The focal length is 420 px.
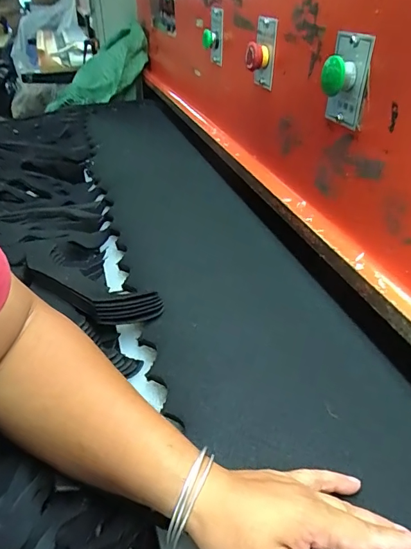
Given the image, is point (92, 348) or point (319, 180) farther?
point (319, 180)

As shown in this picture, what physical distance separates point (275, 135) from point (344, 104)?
8.03 inches

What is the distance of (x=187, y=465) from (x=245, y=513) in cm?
4.9

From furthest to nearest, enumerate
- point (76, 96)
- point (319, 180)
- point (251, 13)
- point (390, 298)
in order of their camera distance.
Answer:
point (76, 96), point (251, 13), point (319, 180), point (390, 298)

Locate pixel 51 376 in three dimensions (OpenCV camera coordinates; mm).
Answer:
(-116, 76, 315)

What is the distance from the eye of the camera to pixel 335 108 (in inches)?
19.09

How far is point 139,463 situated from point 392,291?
298 millimetres

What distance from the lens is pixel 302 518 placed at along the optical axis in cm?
26.0

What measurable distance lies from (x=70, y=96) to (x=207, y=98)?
18.13 inches

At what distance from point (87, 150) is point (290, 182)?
0.516 meters

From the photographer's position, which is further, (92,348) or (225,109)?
(225,109)

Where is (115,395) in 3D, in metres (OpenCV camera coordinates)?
(-0.068, 0.091, 0.317)

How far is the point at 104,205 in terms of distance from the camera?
2.445 feet

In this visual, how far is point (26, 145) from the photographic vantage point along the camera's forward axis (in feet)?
2.745

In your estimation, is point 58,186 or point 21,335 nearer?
point 21,335

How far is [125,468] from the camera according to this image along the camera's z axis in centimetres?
28.9

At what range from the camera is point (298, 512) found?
263 mm

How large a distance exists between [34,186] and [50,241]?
0.817 feet

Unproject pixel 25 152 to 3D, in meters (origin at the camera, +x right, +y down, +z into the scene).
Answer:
(-0.351, -0.237, 0.818)

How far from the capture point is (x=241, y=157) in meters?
0.718

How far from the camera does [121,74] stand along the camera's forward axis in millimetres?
1165

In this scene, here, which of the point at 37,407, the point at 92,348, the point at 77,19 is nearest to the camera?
the point at 37,407

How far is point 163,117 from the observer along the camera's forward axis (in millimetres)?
1115
